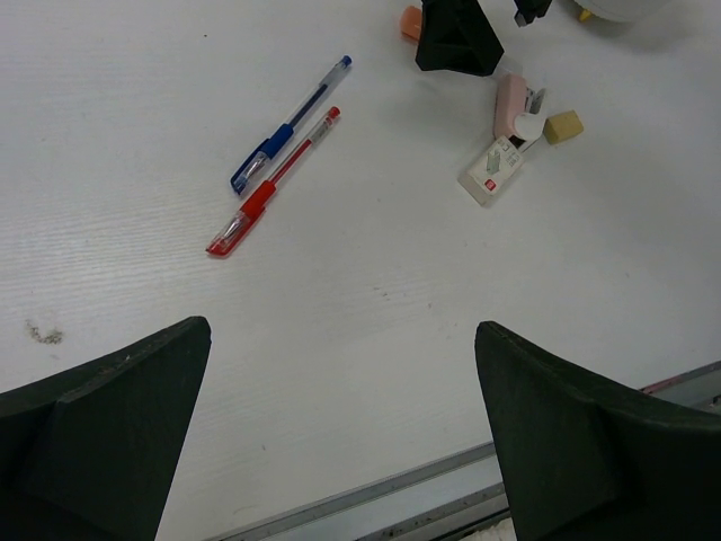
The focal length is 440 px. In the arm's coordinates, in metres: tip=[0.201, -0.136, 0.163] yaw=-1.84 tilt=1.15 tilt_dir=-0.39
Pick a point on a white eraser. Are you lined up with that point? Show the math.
White eraser: at (492, 171)
Going straight down, the gripper lands at: (285, 358)
Error right in the picture ~ 0.156 m
Error up in the picture ~ 0.149 m
Picture right, in the arm's axes = (cos(yaw), sin(yaw)) = (cos(-1.84), sin(-1.84)) = (-0.266, -0.964)
Picture up, in the arm's axes = (-sin(yaw), cos(yaw)) = (0.964, -0.266)
Move = error right * picture right + error up * picture up = 0.156 * (-0.266, -0.964) + 0.149 * (0.964, -0.266) = (0.102, -0.190) m
New position = tip + move = (0.201, -0.136) + (0.102, -0.190) = (0.303, -0.326) m
Length of the move = sqrt(0.102**2 + (-0.190)**2) = 0.216 m
Lined up (within 0.02 m)? 0.216 >= 0.02, so no
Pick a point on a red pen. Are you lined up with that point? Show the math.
Red pen: at (270, 186)
Going straight down, the gripper lands at: (285, 358)
Error right in the picture ~ -0.017 m
Error up in the picture ~ 0.117 m
Picture right, in the arm's axes = (cos(yaw), sin(yaw)) = (cos(-1.84), sin(-1.84)) = (-0.266, -0.964)
Picture up, in the arm's axes = (-sin(yaw), cos(yaw)) = (0.964, -0.266)
Move = error right * picture right + error up * picture up = -0.017 * (-0.266, -0.964) + 0.117 * (0.964, -0.266) = (0.117, -0.015) m
New position = tip + move = (0.201, -0.136) + (0.117, -0.015) = (0.318, -0.151) m
Length of the move = sqrt(0.117**2 + (-0.015)**2) = 0.118 m
Lined up (within 0.02 m)? 0.118 >= 0.02, so no
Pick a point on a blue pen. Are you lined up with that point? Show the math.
Blue pen: at (282, 134)
Going straight down, the gripper lands at: (285, 358)
Error right in the picture ~ -0.011 m
Error up in the picture ~ 0.159 m
Picture right, in the arm's axes = (cos(yaw), sin(yaw)) = (cos(-1.84), sin(-1.84)) = (-0.266, -0.964)
Picture up, in the arm's axes = (-sin(yaw), cos(yaw)) = (0.964, -0.266)
Move = error right * picture right + error up * picture up = -0.011 * (-0.266, -0.964) + 0.159 * (0.964, -0.266) = (0.156, -0.032) m
New position = tip + move = (0.201, -0.136) + (0.156, -0.032) = (0.357, -0.168) m
Length of the move = sqrt(0.156**2 + (-0.032)**2) = 0.159 m
Lined up (within 0.02 m)? 0.159 >= 0.02, so no
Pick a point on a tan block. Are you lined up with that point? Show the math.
Tan block: at (563, 125)
Going straight down, the gripper lands at: (285, 358)
Error right in the picture ~ 0.233 m
Error up in the picture ~ 0.206 m
Picture right, in the arm's axes = (cos(yaw), sin(yaw)) = (cos(-1.84), sin(-1.84)) = (-0.266, -0.964)
Picture up, in the arm's axes = (-sin(yaw), cos(yaw)) = (0.964, -0.266)
Move = error right * picture right + error up * picture up = 0.233 * (-0.266, -0.964) + 0.206 * (0.964, -0.266) = (0.137, -0.279) m
New position = tip + move = (0.201, -0.136) + (0.137, -0.279) = (0.338, -0.415) m
Length of the move = sqrt(0.137**2 + (-0.279)**2) = 0.311 m
Lined up (within 0.02 m)? 0.311 >= 0.02, so no
